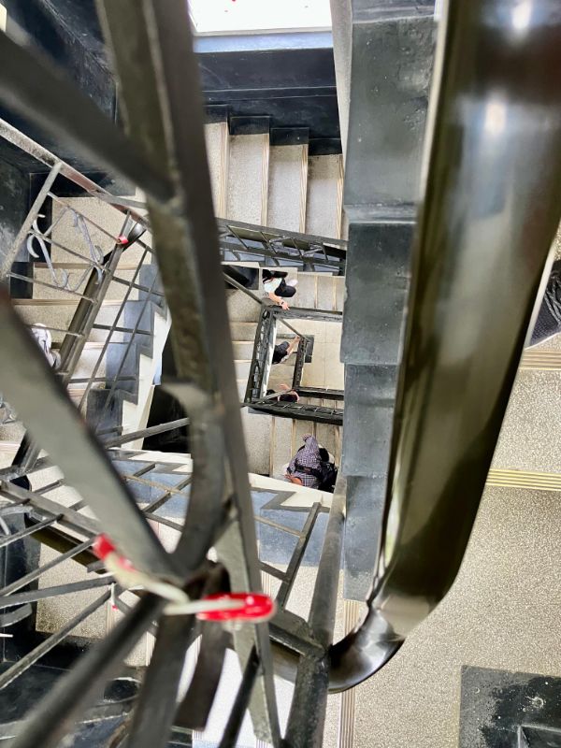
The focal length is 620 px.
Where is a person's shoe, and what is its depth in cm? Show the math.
Location: (46, 344)
Opposite edges: (35, 323), (58, 367)
Span in pixels = √((58 - 35)² + (367 - 323)²) = 50 px
Physical span ≈ 18.0 cm
Distance = focal length · physical span / span in pixels = 620 · 18.0 / 50 = 223.2 cm
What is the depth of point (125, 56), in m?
0.58
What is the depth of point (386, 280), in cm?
108.0
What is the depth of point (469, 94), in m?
0.65
